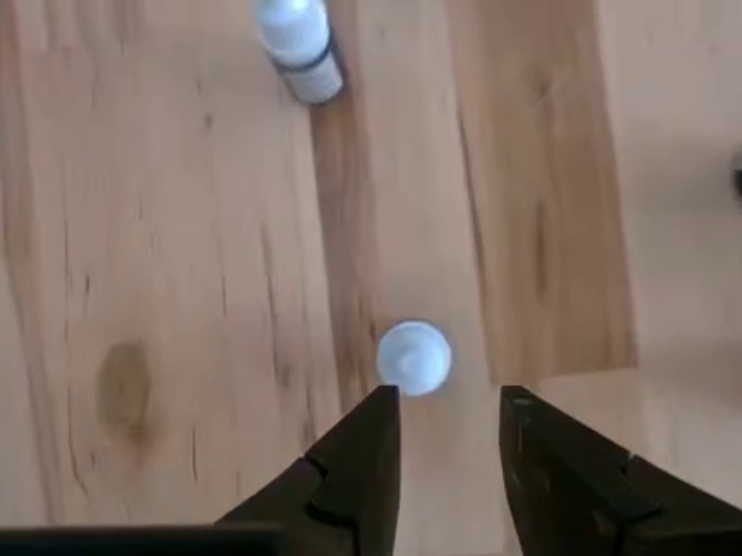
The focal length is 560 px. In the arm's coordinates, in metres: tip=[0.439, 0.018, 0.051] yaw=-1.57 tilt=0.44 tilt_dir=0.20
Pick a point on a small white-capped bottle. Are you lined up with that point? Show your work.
Small white-capped bottle: pixel (414, 358)
Going straight down, the gripper lands at: (455, 390)
Gap right in the image ≈ -0.009 m
Gap up in the image ≈ 0.009 m
Image right, in the arm's axes = (cos(yaw), sin(yaw)) = (cos(-1.57), sin(-1.57)) = (0.001, -1.000)
Image up, in the arm's axes = (-sin(yaw), cos(yaw)) = (1.000, 0.001)
Move = gap right × image right + gap up × image up = -0.009 × (0.001, -1.000) + 0.009 × (1.000, 0.001) = (0.009, 0.009) m
Goal = tip + move = (0.439, 0.018) + (0.009, 0.009) = (0.448, 0.027) m
Distance to move = √(0.009² + 0.009²) = 0.013 m
Lined up (within 0.02 m)? 0.013 < 0.02, so yes
